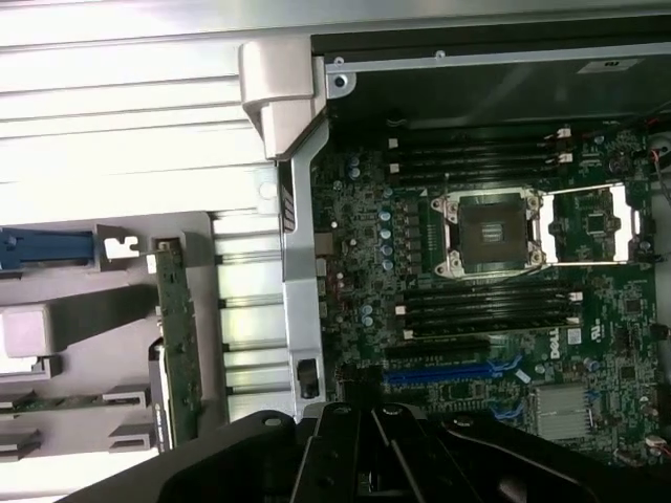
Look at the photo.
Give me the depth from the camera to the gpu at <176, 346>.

About 0.306 m

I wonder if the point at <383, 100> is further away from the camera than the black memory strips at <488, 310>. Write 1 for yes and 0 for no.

0

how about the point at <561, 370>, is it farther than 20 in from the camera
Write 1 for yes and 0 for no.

0

